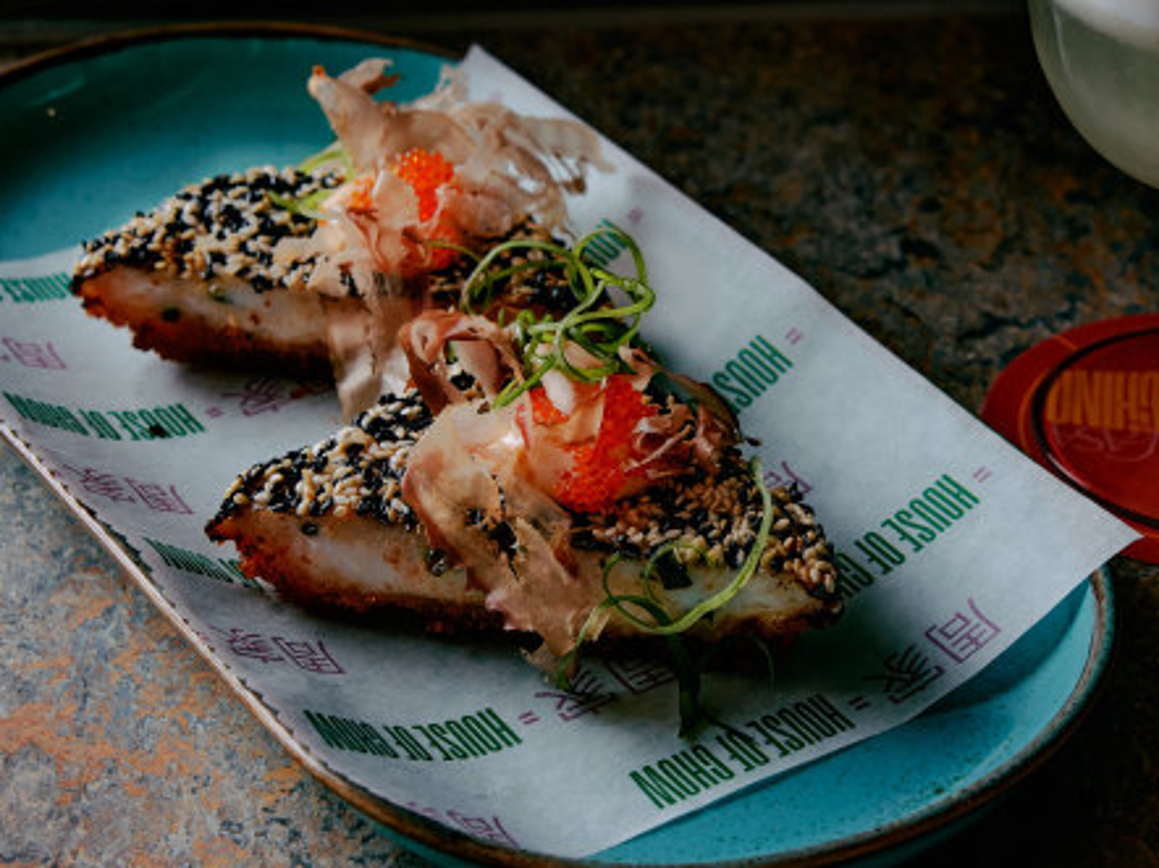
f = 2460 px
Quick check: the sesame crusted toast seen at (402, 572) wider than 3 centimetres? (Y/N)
Y.
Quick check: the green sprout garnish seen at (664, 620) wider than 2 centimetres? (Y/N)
Y.
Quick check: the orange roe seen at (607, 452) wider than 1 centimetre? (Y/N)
Y.
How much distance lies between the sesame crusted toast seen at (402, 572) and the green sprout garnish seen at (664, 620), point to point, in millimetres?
53 millimetres.
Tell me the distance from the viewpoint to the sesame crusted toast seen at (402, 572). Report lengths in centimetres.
46.5 centimetres.
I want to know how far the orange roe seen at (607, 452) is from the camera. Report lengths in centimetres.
46.1 centimetres.
